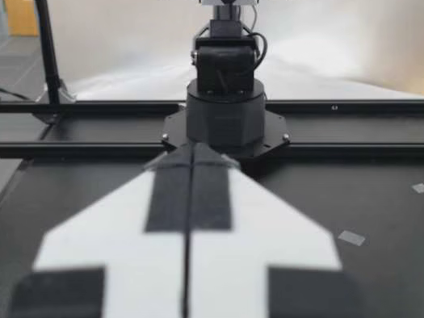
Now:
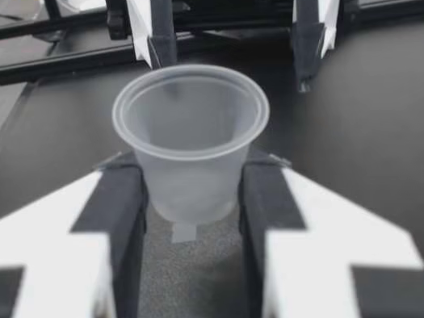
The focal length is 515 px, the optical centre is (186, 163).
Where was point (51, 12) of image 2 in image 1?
[52, 98]
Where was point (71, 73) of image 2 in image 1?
[61, 157]
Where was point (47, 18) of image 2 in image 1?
[47, 102]
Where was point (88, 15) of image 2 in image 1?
[82, 105]
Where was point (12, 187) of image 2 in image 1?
[3, 254]
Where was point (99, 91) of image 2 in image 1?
[82, 180]
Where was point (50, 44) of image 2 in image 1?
[46, 125]
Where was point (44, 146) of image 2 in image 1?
[32, 222]
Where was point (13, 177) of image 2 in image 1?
[4, 245]
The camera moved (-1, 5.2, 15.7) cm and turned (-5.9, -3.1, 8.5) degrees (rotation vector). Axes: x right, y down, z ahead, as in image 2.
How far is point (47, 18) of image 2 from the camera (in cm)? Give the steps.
Same point in image 1: (47, 102)
Lens distortion: small
Without the rotation = (47, 102) rotated by (5.9, 3.1, -8.5) degrees = (63, 68)
Disparity in y = 68 − 18 = 50 px
Pixels from centre = 68 − 163 = -95 px
Depth = (focal length × move down − pixels from centre × move ahead) ÷ disparity = (515 × 5.2 − (-95) × 15.7) ÷ 50 = (2678 − (-1491.5)) ÷ 50 = 4169.5 ÷ 50 = 83.4 cm
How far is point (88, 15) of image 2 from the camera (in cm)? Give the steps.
Same point in image 1: (82, 105)
Lens distortion: small
Without the rotation = (82, 105) rotated by (5.9, 3.1, -8.5) degrees = (98, 66)
Disparity in y = 66 − 15 = 51 px
Pixels from centre = 66 − 163 = -97 px
Depth = (focal length × move down − pixels from centre × move ahead) ÷ disparity = (515 × 5.2 − (-97) × 15.7) ÷ 51 = (2678 − (-1522.9)) ÷ 51 = 4200.9 ÷ 51 = 82.4 cm
